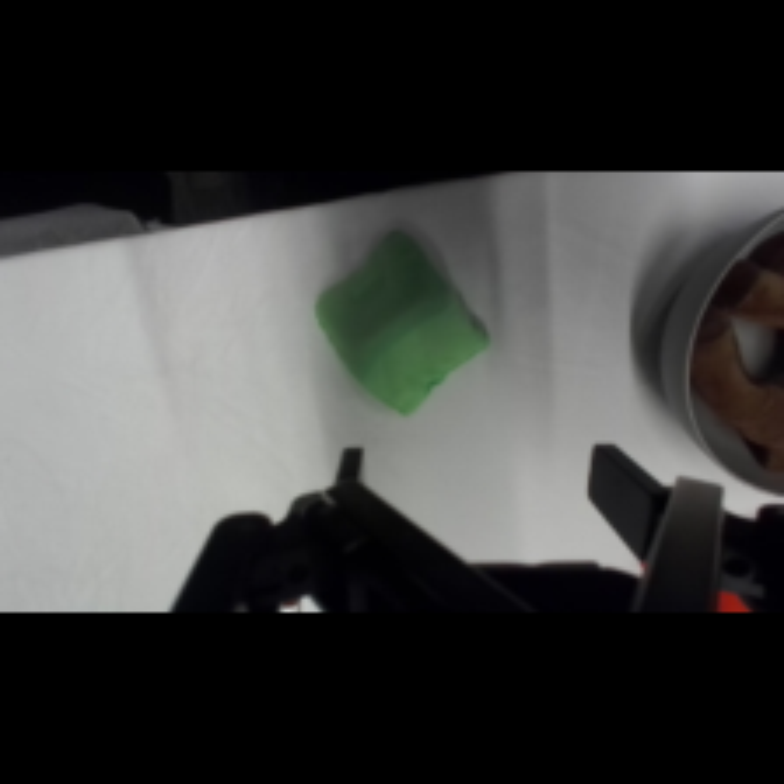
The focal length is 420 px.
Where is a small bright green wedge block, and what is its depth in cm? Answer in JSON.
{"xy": [400, 323], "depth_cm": 25.6}
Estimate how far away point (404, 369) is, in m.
0.274
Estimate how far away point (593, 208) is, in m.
0.271
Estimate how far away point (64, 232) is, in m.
0.649
